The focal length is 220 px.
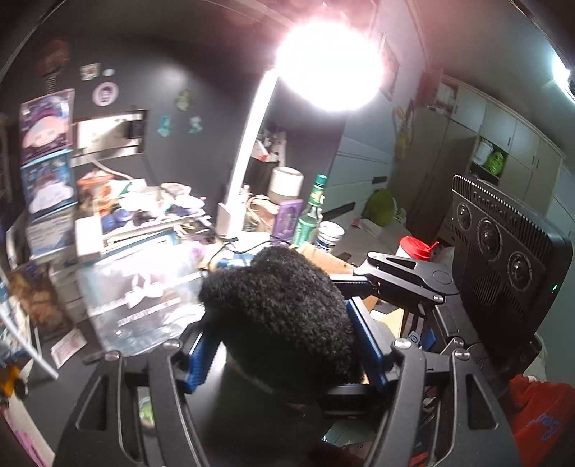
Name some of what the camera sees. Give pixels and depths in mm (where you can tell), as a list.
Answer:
- green bottle (311, 212): 532 mm
- red-lidded cup (415, 248): 452 mm
- clear plastic bag (143, 297)
- white lamp post (247, 151): 426 mm
- can (329, 235): 616 mm

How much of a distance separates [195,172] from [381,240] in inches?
46.33

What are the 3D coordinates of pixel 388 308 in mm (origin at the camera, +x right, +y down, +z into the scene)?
(271, 175, 526)

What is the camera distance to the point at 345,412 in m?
0.08

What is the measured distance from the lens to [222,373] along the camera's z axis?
0.981 feet

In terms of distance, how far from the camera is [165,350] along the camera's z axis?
0.07 meters

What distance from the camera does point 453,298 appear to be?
11.7 centimetres

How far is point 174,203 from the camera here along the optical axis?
36.2cm

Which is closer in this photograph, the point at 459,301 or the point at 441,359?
the point at 441,359

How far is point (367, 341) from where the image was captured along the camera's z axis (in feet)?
0.28

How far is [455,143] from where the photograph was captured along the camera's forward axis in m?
1.80

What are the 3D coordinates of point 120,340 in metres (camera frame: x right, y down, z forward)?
(-0.263, 0.154, 0.247)

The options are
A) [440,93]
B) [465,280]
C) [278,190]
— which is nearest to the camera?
[465,280]

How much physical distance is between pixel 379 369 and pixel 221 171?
0.61m

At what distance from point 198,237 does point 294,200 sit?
0.28m

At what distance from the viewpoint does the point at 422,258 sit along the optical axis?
44.2cm

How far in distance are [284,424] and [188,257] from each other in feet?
1.08

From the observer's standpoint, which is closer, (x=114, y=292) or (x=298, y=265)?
(x=298, y=265)
